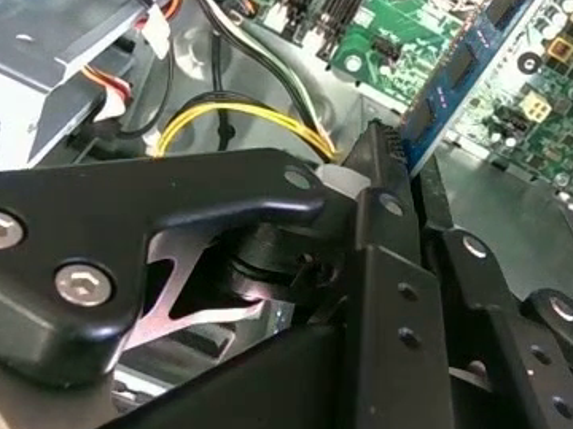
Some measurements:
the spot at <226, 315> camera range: 11.1 cm.
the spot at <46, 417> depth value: 7.3 cm.
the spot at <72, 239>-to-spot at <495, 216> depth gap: 24.9 cm.
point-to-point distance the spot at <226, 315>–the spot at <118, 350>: 3.5 cm.
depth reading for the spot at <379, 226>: 11.5 cm.
